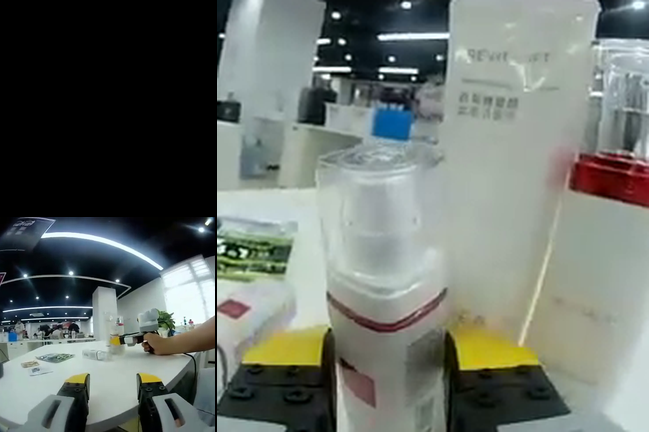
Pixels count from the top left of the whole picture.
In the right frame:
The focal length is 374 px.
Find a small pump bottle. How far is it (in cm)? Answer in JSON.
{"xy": [381, 302], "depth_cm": 9.1}
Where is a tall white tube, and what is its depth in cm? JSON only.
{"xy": [517, 168], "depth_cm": 11.8}
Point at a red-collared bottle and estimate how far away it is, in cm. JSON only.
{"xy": [614, 239], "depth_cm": 9.0}
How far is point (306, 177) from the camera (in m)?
3.58
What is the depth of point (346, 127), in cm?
334.4
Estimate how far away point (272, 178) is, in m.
3.98
